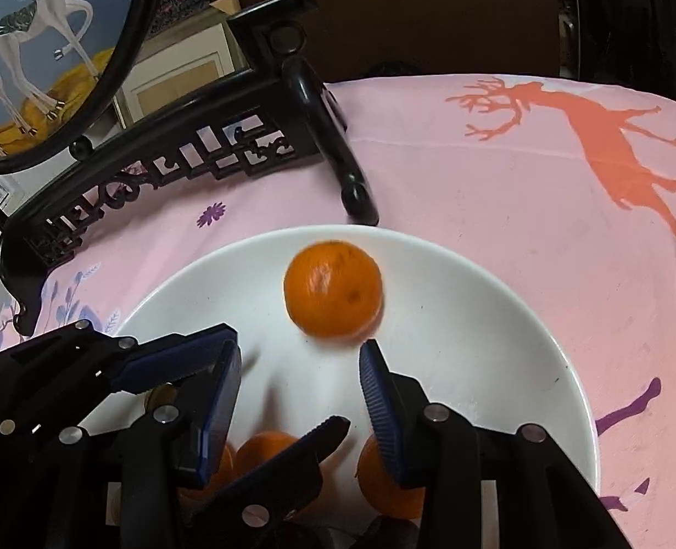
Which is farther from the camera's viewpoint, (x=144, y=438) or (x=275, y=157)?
(x=275, y=157)

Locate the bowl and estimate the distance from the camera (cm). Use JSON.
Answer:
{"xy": [517, 322], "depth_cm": 12.2}

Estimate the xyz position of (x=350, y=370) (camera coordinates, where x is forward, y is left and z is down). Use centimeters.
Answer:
(15.6, -0.6, 4.5)

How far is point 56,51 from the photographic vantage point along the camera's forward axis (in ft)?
0.423

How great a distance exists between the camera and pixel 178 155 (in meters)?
0.227

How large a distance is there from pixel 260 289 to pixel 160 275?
110mm

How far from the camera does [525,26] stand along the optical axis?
0.545 m

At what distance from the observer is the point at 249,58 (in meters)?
0.179

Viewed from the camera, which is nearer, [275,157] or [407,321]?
[407,321]

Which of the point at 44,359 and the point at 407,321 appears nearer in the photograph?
the point at 44,359

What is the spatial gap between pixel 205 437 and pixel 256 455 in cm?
5.6

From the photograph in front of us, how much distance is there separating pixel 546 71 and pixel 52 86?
945 millimetres

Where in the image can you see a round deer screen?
(5, 26)

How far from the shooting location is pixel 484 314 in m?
0.133

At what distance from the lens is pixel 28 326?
252 mm

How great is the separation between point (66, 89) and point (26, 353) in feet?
0.628

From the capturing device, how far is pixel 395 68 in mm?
767

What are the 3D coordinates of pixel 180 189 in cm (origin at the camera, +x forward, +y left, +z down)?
(28.4, 14.5, -8.0)

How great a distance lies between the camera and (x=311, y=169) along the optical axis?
252 millimetres
